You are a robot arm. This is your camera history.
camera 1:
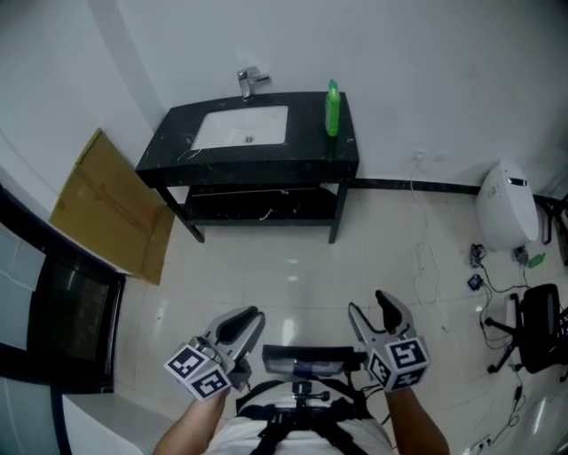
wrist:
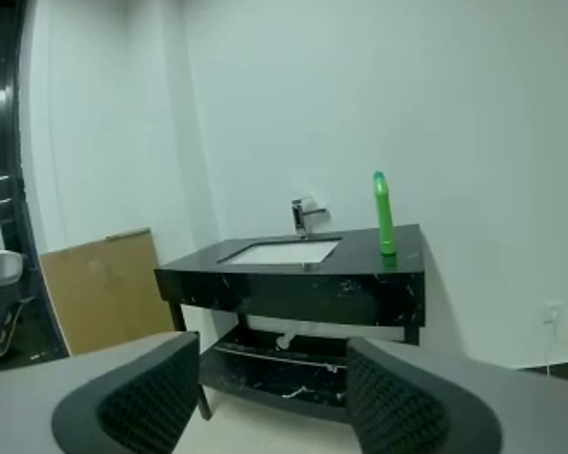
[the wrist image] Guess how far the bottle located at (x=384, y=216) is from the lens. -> It's about 0.687 m away.
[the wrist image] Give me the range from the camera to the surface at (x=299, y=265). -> Close to 0.782 m.
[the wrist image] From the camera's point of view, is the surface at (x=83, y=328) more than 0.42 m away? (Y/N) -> Y.
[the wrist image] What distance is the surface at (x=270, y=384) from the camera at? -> I'd estimate 0.934 m.
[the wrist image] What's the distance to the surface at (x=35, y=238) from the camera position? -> That's 0.999 m.
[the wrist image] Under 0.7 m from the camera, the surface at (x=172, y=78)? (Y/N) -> N.
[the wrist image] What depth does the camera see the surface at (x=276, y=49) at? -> That's 1.080 m.
